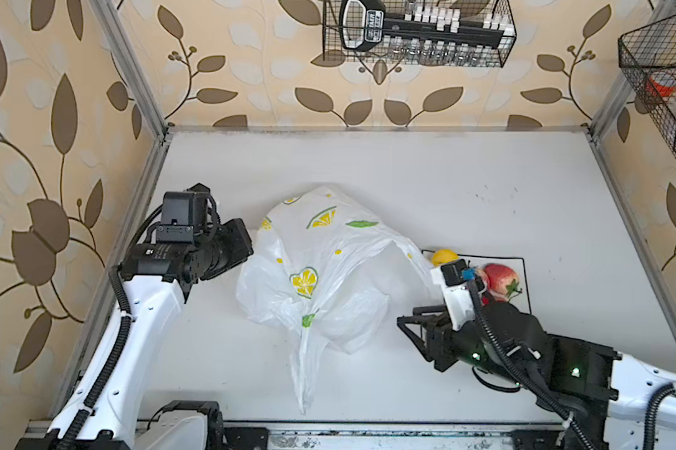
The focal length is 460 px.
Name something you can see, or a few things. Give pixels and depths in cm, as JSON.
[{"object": "black socket tool set", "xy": [365, 25], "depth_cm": 86.4}, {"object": "aluminium corner post", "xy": [615, 101], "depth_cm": 117.1}, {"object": "red capped clear bottle", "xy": [661, 84], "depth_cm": 89.5}]
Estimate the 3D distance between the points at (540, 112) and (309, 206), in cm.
68.5
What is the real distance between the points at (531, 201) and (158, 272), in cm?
85.1
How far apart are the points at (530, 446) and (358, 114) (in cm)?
82.5
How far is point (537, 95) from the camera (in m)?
1.180
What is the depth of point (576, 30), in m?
1.035
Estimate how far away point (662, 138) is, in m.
0.791
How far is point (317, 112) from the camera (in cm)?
122.0
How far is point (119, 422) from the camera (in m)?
0.413
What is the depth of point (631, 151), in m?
1.164
